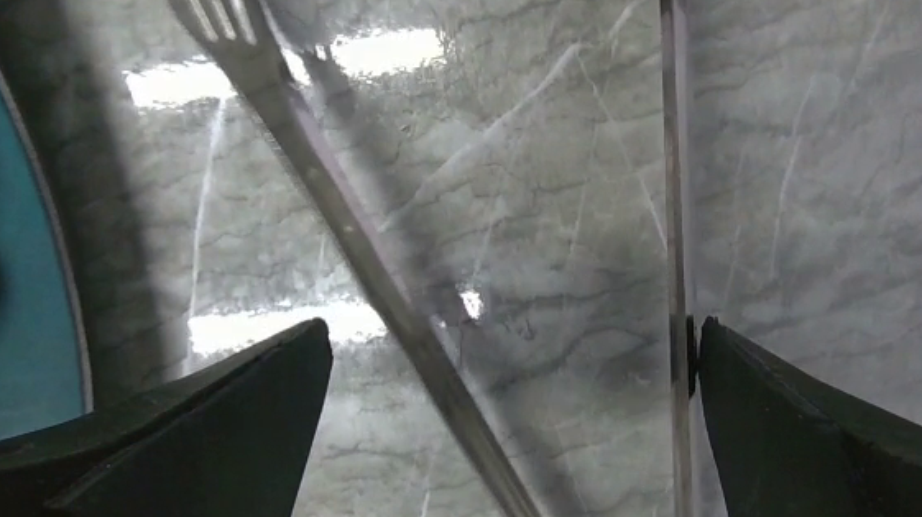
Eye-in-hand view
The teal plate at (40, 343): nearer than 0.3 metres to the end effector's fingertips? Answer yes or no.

Yes.

